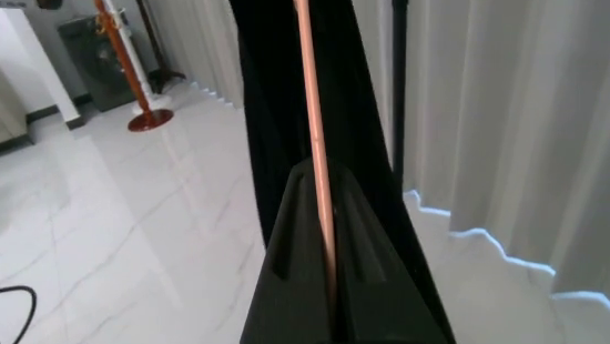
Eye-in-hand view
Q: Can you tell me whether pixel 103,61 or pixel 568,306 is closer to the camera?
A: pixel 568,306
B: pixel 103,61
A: A
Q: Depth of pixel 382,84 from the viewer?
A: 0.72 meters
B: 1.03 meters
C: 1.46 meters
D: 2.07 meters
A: C
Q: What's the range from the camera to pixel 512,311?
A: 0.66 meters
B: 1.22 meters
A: B
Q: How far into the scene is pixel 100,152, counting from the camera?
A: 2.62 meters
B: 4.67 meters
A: A
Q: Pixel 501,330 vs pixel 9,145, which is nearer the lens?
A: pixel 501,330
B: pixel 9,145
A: A
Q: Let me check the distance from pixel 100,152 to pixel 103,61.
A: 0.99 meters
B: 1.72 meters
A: A
